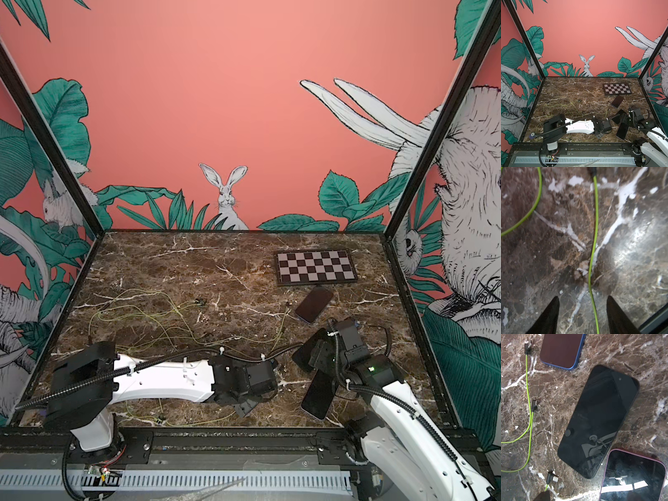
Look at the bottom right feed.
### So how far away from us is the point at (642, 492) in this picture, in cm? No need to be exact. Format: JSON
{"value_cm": 15}

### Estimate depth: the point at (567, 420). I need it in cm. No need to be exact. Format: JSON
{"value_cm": 20}

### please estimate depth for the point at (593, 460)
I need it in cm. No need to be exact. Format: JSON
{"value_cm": 18}

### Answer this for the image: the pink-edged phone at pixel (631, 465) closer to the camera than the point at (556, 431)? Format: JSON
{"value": true}

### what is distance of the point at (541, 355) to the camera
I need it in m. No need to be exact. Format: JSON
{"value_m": 0.21}

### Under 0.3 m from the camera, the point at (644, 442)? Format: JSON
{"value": true}

